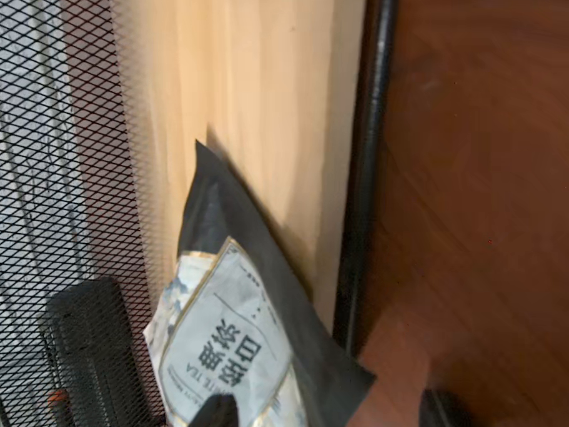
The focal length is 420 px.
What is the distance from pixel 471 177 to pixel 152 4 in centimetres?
13.7

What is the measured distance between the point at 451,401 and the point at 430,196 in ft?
0.14

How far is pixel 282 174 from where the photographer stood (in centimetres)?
10.6

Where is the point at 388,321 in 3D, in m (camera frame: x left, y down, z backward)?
(-0.025, 0.024, -0.100)

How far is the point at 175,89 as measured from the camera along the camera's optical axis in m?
0.16

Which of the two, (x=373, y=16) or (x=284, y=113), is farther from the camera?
(x=284, y=113)

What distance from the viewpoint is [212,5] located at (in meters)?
0.12

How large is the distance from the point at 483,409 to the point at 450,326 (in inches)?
0.62

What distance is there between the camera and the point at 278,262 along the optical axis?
106 mm

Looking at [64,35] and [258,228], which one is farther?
[64,35]

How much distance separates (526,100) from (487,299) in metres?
0.03

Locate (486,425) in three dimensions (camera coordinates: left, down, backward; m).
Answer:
(-0.040, 0.039, -0.082)

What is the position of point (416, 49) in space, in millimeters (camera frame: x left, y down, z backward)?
(-25, -29, -74)

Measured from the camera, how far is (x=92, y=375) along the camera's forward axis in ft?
1.47

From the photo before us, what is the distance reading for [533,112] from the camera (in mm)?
58

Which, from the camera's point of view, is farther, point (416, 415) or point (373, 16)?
point (416, 415)

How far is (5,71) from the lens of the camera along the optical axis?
0.42 metres

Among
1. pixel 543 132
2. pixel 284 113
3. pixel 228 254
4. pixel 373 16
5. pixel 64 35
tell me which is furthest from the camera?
pixel 64 35

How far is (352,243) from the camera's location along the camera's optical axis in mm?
101

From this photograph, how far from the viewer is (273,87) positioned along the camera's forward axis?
100 mm

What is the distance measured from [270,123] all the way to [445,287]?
55 mm

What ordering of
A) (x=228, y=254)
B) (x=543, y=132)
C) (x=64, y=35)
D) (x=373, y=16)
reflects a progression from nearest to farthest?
(x=543, y=132) < (x=373, y=16) < (x=228, y=254) < (x=64, y=35)

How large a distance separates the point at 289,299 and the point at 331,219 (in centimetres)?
2.1
